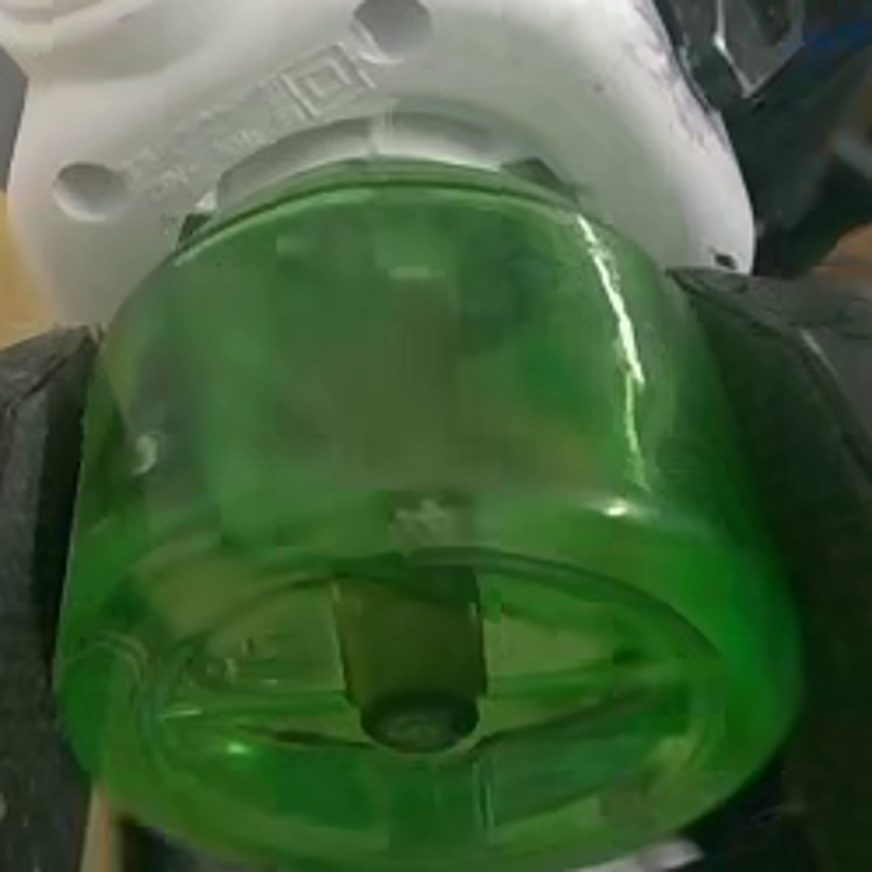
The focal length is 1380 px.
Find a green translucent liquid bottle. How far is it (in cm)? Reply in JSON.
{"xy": [428, 607], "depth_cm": 7.7}
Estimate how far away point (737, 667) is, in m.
0.077
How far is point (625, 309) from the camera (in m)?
0.083
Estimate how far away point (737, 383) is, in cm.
8.5
